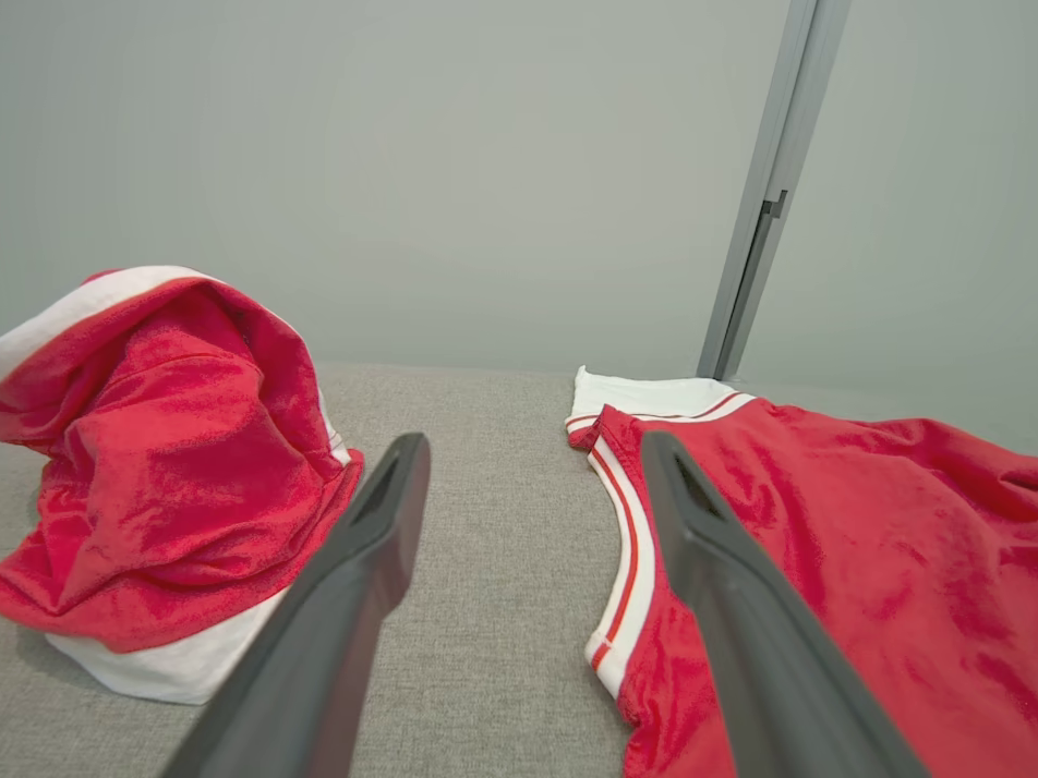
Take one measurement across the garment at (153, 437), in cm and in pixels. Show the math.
Physical size ≈ 14.0 cm
Edge pixels: (25, 624), (248, 299)
Size in pixels = √((248 − 25)² + (624 − 299)²) = 394 px
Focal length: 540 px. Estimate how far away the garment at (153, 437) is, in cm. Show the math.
Depth = focal length × physical size ÷ size in pixels = 540 × 14.0 ÷ 394 = 19.2 cm
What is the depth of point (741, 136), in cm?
62.9
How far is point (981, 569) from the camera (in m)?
0.236
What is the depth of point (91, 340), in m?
0.199
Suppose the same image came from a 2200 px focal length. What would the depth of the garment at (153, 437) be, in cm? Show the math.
Depth = focal length × physical size ÷ size in pixels = 2200 × 14.0 ÷ 394 = 78.2 cm
